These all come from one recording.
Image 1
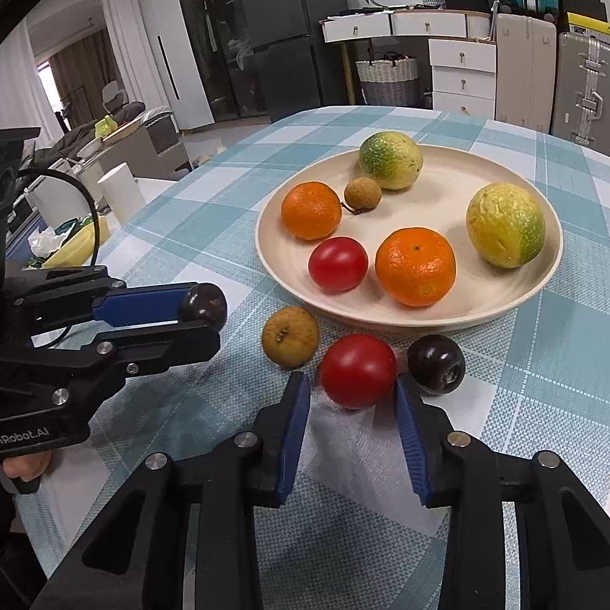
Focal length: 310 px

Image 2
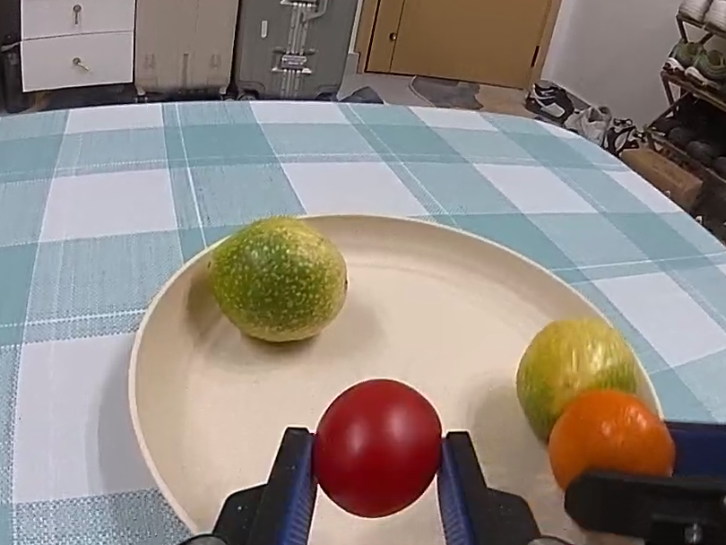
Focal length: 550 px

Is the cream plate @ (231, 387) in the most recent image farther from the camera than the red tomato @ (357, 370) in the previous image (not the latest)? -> Yep
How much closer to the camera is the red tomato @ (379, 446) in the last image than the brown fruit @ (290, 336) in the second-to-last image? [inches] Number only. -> 1.2
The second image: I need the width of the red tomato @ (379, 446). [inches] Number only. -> 1.1
